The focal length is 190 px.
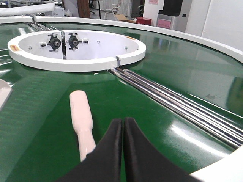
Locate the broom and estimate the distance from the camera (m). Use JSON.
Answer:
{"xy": [82, 116], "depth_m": 0.360}

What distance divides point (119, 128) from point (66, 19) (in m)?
1.658

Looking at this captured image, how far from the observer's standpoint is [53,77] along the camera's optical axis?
0.623 meters

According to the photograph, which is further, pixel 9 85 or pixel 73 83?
pixel 73 83

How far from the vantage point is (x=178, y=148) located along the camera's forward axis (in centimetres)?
38.5

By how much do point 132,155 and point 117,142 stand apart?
1.4 centimetres

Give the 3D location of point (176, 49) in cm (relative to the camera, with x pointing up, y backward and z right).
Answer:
(20.3, -109.7, 31.5)

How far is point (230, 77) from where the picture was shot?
2.513 feet

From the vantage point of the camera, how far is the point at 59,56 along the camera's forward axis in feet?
3.666

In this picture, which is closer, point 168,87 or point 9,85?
point 9,85

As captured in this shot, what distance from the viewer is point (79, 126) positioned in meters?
0.332

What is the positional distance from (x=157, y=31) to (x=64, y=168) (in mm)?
1401

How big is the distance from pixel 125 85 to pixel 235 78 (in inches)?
18.48

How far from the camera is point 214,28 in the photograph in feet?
10.593

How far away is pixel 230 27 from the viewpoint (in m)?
3.042

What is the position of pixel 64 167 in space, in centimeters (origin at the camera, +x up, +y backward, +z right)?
(-14.1, -32.0, -9.8)

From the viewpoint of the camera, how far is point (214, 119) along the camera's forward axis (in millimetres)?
487

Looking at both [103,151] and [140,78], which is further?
[140,78]
